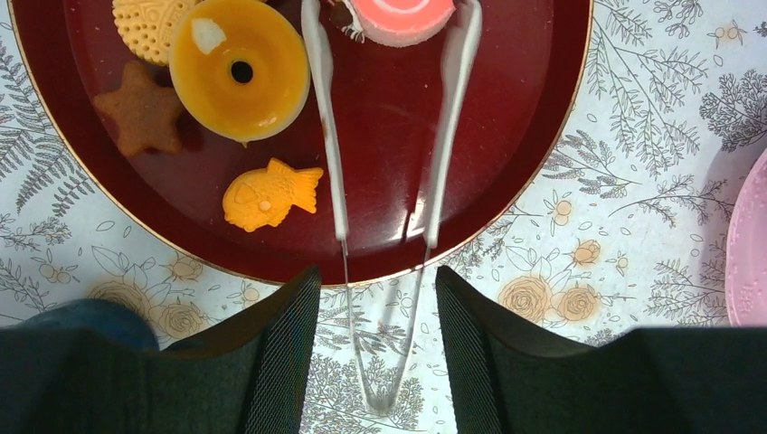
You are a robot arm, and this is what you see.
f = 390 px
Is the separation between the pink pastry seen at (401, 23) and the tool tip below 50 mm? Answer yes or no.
No.
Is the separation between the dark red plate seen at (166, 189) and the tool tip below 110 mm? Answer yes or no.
No.
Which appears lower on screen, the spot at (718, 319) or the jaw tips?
The spot at (718, 319).
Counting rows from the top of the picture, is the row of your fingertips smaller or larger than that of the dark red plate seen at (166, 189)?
Larger.
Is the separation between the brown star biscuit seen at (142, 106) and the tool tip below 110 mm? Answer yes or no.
No.
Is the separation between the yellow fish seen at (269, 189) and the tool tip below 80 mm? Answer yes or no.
No.
